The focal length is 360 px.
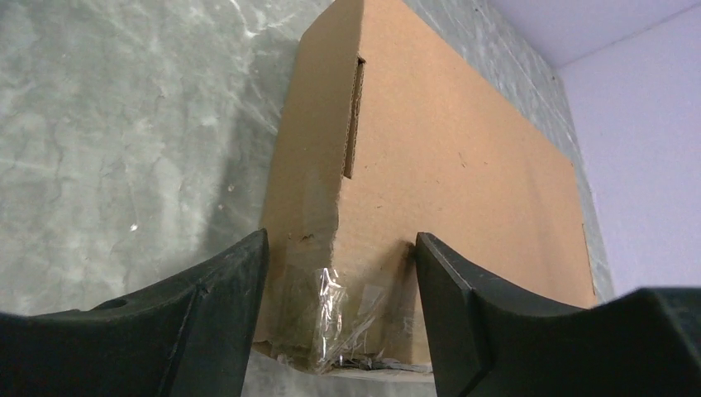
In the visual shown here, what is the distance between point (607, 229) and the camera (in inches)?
21.86

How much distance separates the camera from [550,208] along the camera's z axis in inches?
10.32

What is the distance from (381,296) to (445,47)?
153 millimetres

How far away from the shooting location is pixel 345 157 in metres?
0.138

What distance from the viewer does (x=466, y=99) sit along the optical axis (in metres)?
0.213

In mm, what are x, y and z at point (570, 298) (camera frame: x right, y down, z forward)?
(149, 71, 248)

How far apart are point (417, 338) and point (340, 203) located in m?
0.061

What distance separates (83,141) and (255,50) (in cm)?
10.3

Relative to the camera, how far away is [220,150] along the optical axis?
17.3cm

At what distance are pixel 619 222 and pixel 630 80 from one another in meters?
0.234

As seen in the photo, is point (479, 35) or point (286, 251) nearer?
point (286, 251)

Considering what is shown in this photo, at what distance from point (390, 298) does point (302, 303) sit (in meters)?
0.033

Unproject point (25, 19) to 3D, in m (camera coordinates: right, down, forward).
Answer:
(-0.126, -0.067, 0.135)

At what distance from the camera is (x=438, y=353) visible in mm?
110

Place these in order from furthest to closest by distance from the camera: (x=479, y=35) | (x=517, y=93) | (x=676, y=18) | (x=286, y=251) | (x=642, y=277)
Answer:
(x=676, y=18), (x=642, y=277), (x=517, y=93), (x=479, y=35), (x=286, y=251)

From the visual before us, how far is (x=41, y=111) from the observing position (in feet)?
0.428

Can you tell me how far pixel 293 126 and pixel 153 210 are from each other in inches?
2.94

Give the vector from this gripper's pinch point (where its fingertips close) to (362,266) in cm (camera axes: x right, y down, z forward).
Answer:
(0.8, 0.6, -2.1)

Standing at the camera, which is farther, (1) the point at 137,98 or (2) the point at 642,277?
(2) the point at 642,277

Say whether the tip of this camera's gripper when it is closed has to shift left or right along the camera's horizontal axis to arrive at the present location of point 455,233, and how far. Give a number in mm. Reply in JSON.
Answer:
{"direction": "right", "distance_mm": 53}

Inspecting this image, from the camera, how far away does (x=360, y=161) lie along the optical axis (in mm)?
140

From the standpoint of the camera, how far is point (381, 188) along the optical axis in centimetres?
14.4

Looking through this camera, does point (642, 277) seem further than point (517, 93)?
Yes

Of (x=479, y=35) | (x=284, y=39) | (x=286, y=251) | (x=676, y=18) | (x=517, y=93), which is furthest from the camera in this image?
(x=676, y=18)

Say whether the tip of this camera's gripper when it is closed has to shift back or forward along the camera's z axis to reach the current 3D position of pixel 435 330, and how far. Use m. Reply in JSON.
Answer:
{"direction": "back", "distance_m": 0.034}

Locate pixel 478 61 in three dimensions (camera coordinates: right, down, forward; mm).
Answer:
(139, -155, 411)

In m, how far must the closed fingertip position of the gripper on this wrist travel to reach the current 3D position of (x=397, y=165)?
0.040
